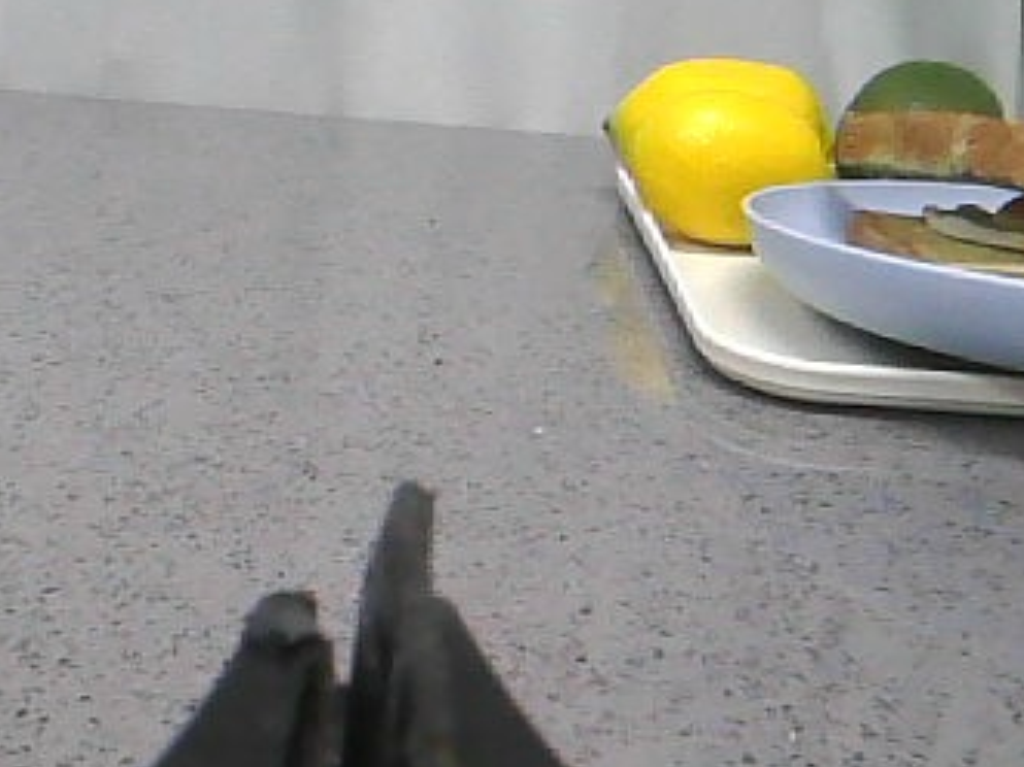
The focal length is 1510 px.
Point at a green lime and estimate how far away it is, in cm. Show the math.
Pixel: (914, 85)
Endpoints: (865, 86), (992, 88)
Apparent span = √((992 − 865)² + (88 − 86)²) = 127 px
Physical span ≈ 5.2 cm
Depth = focal length × physical span / apparent span = 1510 × 5.2 / 127 = 61.8 cm
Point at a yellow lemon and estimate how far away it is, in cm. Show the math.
Pixel: (709, 149)
Endpoints: (656, 217), (784, 105)
Apparent span = √((784 − 656)² + (217 − 105)²) = 170 px
Physical span ≈ 6.3 cm
Depth = focal length × physical span / apparent span = 1510 × 6.3 / 170 = 56.0 cm
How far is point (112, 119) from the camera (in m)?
0.74
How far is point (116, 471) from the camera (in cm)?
37.3
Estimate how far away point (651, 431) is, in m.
0.42
